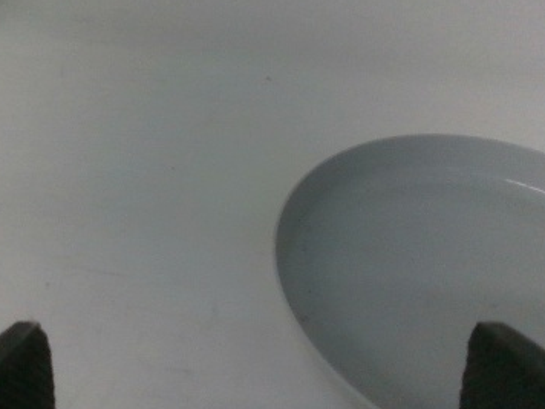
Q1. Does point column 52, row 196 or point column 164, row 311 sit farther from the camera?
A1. point column 52, row 196

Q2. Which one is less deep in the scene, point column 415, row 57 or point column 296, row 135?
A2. point column 296, row 135

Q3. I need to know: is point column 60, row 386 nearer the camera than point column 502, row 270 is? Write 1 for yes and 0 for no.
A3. 1

